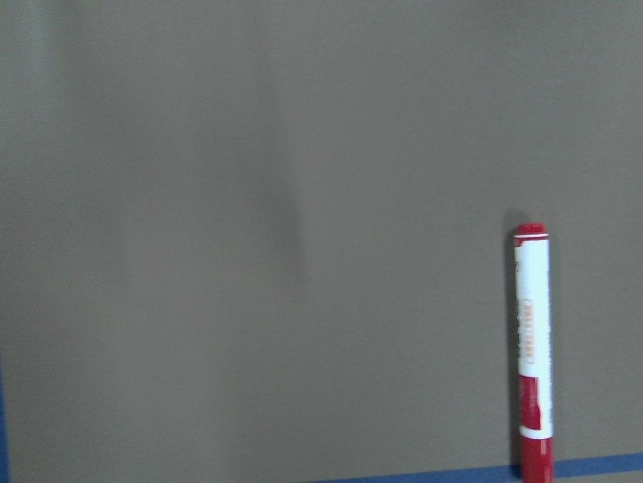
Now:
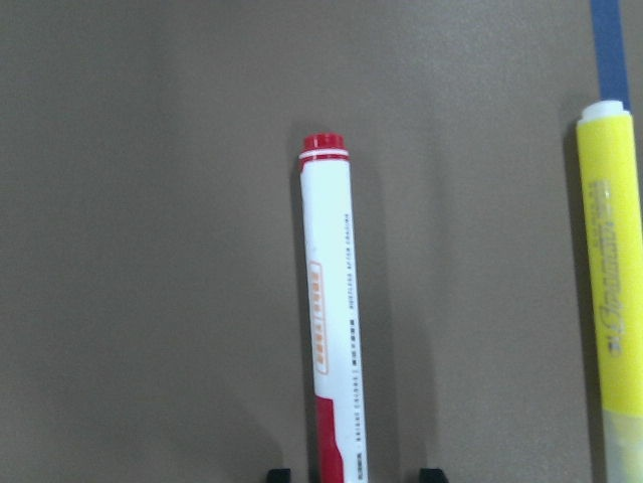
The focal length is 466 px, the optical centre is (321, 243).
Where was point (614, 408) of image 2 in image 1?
out of view
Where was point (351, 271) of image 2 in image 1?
[549, 304]
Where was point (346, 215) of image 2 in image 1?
[548, 272]
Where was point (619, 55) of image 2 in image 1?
out of view
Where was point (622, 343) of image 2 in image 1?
out of view
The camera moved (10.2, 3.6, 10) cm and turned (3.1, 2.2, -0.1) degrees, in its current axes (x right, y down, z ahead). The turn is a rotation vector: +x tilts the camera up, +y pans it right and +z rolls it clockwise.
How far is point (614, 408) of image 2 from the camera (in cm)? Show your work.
Same point in image 1: out of view, so can't triangulate
Depth: about 15.0 cm
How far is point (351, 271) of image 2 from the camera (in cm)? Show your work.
Same point in image 1: (549, 304)
Lens distortion: small
With the camera's turn undone = (549, 304) rotated by (-3.1, -2.2, 0.1) degrees = (529, 329)
Parallax in x = 529 - 351 = 178 px
Pixels from centre = 529 - 321 = 208 px
Depth = (focal length * move right - pixels from centre * move ahead) / parallax = (466 * 10.2 - 208 * 10) / 178 = (4753.2 - 2080) / 178 = 2673.2 / 178 = 15.0 cm
